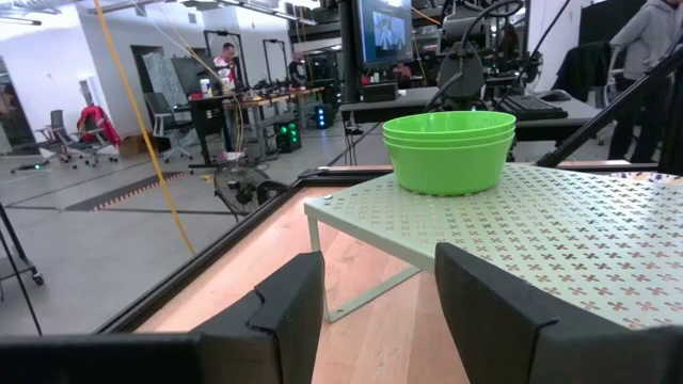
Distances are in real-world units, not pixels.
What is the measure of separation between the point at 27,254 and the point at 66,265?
51.9 cm

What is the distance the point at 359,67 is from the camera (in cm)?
106.8

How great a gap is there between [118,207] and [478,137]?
3.920 metres

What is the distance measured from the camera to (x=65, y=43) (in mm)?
4849

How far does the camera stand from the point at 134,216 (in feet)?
10.253

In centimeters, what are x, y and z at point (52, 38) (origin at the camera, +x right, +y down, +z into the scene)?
(-410.2, -220.6, 481.1)

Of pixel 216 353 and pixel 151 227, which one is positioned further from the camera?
pixel 151 227

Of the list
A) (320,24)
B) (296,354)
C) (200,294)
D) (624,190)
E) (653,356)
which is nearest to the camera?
(653,356)

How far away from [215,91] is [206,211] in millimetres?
1550

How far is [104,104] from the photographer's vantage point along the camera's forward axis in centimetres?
507.9

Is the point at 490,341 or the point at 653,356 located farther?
the point at 490,341

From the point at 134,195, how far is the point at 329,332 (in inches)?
159.71

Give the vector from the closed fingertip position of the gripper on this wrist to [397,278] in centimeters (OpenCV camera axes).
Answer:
(5.4, 8.2, 30.8)

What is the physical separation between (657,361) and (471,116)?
0.352 m

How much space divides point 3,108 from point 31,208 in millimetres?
2379

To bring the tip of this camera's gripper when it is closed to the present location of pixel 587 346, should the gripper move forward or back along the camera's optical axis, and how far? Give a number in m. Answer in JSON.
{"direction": "back", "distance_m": 0.063}

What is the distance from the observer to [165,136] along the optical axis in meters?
4.967

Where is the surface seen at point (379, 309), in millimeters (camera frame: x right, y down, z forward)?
(37, 122, 369)

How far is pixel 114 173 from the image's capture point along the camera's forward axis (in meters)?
4.851

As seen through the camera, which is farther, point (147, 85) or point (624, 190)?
point (147, 85)

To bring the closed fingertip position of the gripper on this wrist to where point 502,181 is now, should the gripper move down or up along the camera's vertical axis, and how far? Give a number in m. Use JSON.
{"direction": "up", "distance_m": 0.032}

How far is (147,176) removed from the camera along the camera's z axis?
4459 mm

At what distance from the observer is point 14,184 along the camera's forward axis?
4.773 metres

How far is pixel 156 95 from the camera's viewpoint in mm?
4784

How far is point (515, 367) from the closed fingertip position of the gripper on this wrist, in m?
0.053

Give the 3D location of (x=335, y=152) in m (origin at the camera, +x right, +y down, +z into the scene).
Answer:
(-0.116, -0.579, 4.604)

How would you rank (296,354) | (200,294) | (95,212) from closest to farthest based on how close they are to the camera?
1. (296,354)
2. (200,294)
3. (95,212)
